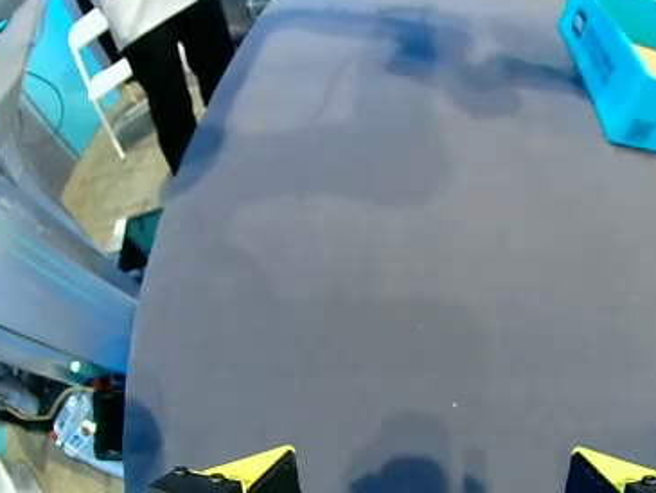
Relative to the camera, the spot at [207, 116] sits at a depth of 61 centimeters.
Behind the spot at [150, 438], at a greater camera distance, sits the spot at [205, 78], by 96 centimeters.
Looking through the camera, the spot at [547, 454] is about 27 centimeters away.
